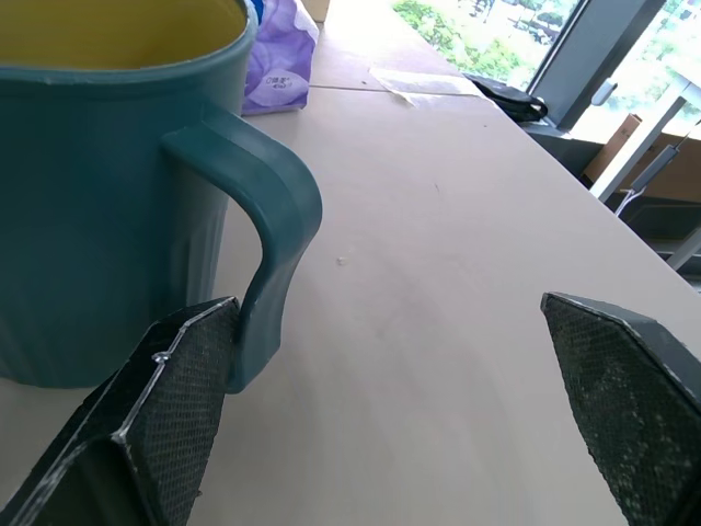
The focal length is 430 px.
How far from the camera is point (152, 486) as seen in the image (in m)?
0.061

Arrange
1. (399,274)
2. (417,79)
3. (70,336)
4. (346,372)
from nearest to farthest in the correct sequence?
(70,336) → (346,372) → (399,274) → (417,79)

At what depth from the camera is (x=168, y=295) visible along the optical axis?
105 millimetres

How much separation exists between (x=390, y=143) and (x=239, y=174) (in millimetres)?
206

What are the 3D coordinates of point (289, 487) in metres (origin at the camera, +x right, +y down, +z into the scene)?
(-0.014, 0.059, 0.112)

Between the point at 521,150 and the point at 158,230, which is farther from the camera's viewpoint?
the point at 521,150

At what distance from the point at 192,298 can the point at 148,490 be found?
59mm

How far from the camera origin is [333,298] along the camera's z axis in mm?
165

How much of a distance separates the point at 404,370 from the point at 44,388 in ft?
0.355

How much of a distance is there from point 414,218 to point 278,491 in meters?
0.145

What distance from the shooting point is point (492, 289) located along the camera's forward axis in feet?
0.644

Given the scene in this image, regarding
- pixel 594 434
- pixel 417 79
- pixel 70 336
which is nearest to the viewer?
pixel 594 434

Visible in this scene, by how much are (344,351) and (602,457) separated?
8.7 cm

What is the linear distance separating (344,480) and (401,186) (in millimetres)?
157

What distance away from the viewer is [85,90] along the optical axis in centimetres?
6.3

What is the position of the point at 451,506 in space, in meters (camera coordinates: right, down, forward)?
(0.031, 0.070, 0.122)

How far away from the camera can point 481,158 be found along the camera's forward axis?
293mm

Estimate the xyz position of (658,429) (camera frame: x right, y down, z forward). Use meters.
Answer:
(0.047, 0.025, 0.064)

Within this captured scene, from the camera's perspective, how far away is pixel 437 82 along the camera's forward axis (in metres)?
0.372

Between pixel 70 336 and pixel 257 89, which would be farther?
pixel 257 89

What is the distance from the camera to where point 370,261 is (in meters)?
0.186

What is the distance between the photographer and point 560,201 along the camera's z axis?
28.5cm

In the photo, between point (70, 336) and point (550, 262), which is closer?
point (70, 336)
